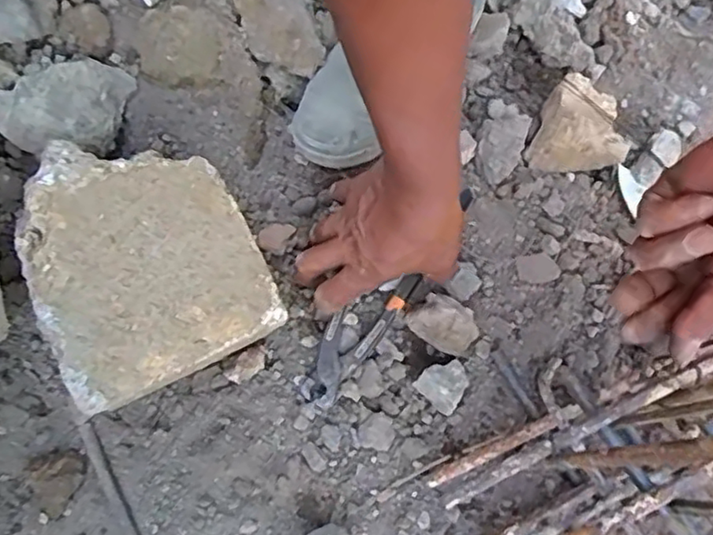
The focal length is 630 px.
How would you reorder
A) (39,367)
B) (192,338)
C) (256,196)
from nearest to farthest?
(192,338)
(39,367)
(256,196)

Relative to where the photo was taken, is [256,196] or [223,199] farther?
[256,196]

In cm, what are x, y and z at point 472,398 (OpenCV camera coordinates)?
(9.6, 10.9, 52.0)

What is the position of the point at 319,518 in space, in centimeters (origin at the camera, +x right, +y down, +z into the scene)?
(-2.8, 19.1, 48.0)

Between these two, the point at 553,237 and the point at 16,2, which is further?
the point at 553,237

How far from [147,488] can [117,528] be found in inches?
1.28

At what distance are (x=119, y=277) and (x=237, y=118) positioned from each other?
7.66 inches

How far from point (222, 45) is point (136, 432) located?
0.333 metres

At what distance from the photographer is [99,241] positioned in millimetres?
442

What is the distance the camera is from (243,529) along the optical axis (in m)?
0.462

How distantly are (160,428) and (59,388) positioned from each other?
0.273 feet

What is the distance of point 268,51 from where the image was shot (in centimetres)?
55.6

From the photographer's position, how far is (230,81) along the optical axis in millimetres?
561

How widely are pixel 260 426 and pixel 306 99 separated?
0.960 feet

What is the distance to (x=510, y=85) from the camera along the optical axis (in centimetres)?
64.5

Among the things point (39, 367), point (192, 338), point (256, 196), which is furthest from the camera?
point (256, 196)

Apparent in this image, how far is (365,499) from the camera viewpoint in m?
0.485

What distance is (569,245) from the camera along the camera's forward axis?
0.565 meters

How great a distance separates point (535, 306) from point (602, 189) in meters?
0.146

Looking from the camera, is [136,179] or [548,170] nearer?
[136,179]

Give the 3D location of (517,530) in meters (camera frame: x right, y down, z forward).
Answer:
(0.120, 0.195, 0.467)

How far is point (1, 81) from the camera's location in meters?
0.483

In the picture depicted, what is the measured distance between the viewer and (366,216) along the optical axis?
1.543 ft
